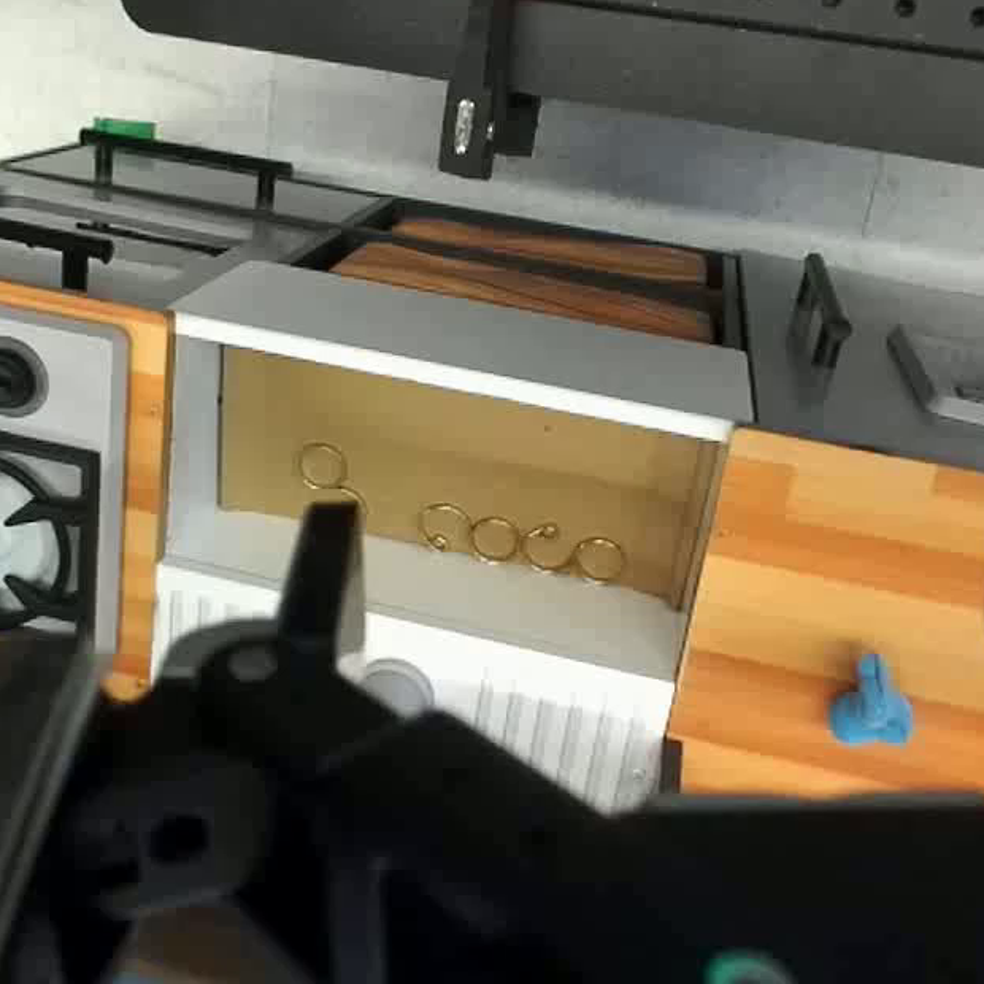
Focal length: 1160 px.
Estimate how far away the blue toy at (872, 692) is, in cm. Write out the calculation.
True size: about 5.1 cm
Edges: (872, 653), (872, 741)
Size in the image = 741 - 653 = 88 px
Depth = focal length * true size / size in the image = 1160 * 5.1 / 88 = 67.2 cm
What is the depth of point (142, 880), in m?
0.11
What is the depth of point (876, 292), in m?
1.08
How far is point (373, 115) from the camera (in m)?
1.22
